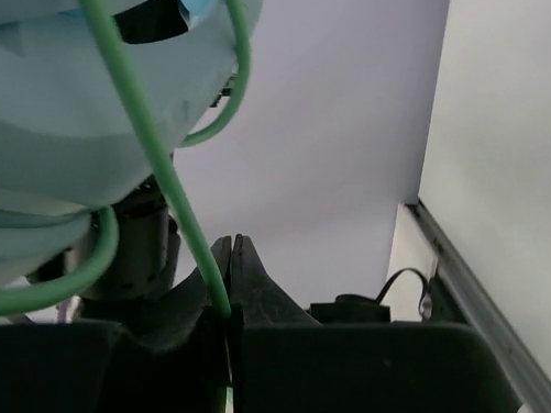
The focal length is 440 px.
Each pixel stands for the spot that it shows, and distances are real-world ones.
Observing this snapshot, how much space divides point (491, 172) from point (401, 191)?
288 millimetres

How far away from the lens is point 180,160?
2.234 feet

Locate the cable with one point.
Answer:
[177,204]

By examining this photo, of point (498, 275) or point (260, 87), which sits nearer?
point (498, 275)

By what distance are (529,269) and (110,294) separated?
0.291 m

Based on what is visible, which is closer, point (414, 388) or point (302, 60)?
point (414, 388)

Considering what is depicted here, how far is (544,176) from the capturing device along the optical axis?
311 millimetres

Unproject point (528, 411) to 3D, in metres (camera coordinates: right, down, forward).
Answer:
(0.177, 0.144, 0.318)

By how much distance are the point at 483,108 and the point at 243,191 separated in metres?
0.383

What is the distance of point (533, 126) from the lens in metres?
0.324

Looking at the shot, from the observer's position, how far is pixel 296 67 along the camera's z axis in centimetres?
61.5

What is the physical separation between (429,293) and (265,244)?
28.9cm

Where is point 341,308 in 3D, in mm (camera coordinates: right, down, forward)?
(64, 99, 432)

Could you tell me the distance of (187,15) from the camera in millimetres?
170

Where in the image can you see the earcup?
(18, 100)

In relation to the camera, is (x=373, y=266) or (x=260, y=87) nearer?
(x=260, y=87)

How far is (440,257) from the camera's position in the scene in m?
0.500

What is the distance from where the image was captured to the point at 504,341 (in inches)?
14.01

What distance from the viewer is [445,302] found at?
478 millimetres
